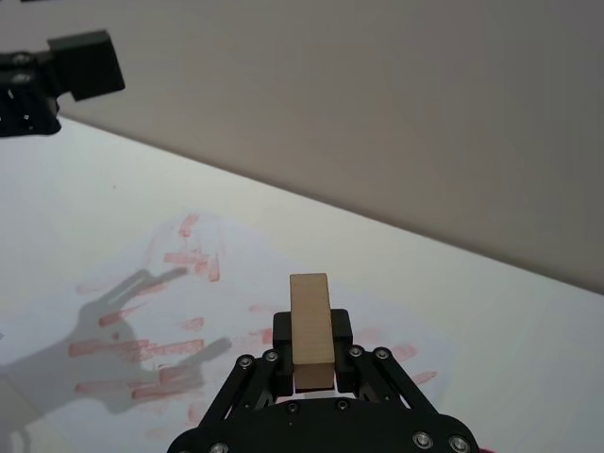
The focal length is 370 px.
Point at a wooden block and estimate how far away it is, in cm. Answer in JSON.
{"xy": [313, 354], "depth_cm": 15.7}
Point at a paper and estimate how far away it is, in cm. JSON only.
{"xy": [123, 358], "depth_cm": 26.6}
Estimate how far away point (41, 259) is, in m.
0.327
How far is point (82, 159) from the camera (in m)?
0.435
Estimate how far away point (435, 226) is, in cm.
36.8
